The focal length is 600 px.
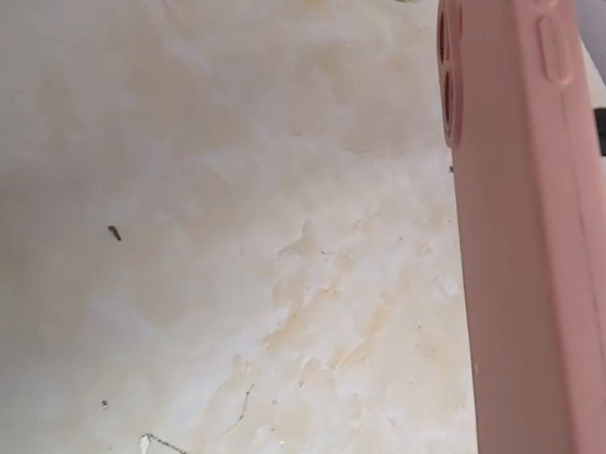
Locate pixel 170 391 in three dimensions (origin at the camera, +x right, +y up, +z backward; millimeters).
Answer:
(-52, -64, -267)

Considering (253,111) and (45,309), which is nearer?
(45,309)

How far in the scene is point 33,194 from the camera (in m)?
0.275

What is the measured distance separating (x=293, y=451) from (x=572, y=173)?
0.755 ft

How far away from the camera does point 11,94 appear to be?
28.8 cm

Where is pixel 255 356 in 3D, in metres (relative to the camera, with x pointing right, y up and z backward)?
(-0.019, -0.057, -0.289)

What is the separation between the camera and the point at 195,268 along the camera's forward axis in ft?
0.961

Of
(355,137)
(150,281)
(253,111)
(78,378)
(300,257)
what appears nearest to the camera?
(78,378)

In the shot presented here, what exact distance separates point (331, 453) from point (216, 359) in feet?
0.225

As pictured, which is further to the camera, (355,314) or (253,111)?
(253,111)

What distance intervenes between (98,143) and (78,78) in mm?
31

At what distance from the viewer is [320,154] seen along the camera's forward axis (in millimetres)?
355

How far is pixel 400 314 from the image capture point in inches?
13.26

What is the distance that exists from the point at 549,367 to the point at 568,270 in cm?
1.2

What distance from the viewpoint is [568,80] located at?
3.27 inches

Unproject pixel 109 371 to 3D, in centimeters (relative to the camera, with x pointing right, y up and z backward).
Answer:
(-7.3, -5.4, -26.0)

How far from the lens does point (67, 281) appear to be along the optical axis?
0.267m

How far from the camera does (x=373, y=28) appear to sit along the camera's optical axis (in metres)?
0.423

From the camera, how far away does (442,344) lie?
342mm

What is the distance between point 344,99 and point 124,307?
0.595ft

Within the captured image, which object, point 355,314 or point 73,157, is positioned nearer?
point 73,157

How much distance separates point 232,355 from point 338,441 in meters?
0.064

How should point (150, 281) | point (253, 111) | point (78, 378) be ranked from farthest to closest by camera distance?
point (253, 111) > point (150, 281) > point (78, 378)
